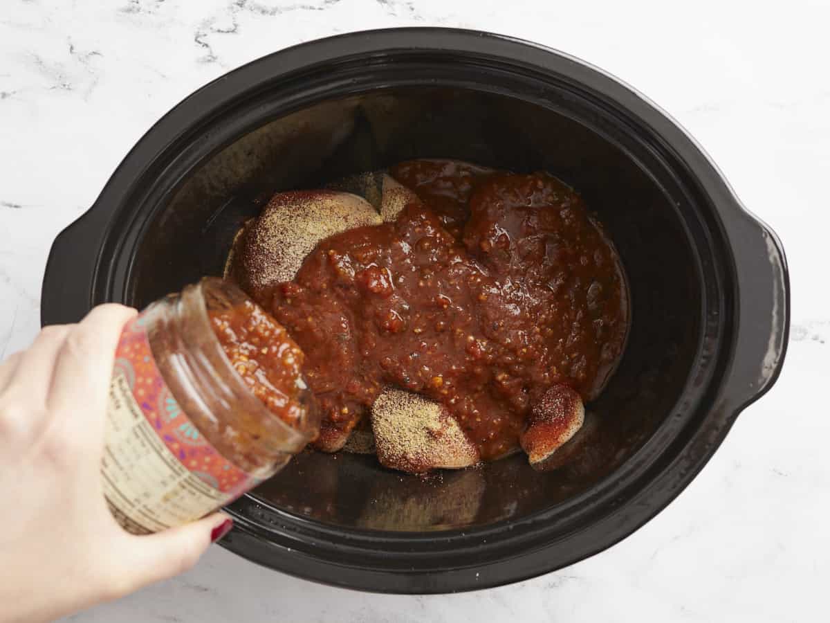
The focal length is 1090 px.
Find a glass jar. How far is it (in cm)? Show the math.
Position in the image: (200, 407)
Edge pixels: (136, 531), (253, 302)
Span in pixels = √((253 - 136)² + (531 - 302)²) = 257 px
Real span ≈ 10.3 cm
Distance = focal length × real span / span in pixels = 1090 × 10.3 / 257 = 43.7 cm
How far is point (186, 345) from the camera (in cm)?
43.6
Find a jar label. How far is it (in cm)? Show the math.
Position in the image: (158, 448)
Edge pixels: (124, 327), (186, 522)
Span in pixels = √((186 - 124)² + (522 - 327)²) = 205 px
Real span ≈ 8.0 cm
Distance = focal length × real span / span in pixels = 1090 × 8.0 / 205 = 42.5 cm
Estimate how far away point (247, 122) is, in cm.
53.8
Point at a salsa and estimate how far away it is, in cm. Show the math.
Position in the image: (460, 303)
Edge pixels: (245, 353), (620, 277)
Span in pixels = √((620 - 245)² + (353 - 277)²) = 383 px
Real span ≈ 20.9 cm
Distance = focal length × real span / span in pixels = 1090 × 20.9 / 383 = 59.5 cm
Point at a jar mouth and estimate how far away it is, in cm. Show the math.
Position in the image: (236, 383)
Edge pixels: (190, 285), (294, 453)
Span in pixels = √((294 - 190)² + (453 - 285)²) = 198 px
Real span ≈ 8.0 cm
Distance = focal length × real span / span in pixels = 1090 × 8.0 / 198 = 44.0 cm
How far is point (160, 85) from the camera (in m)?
0.627
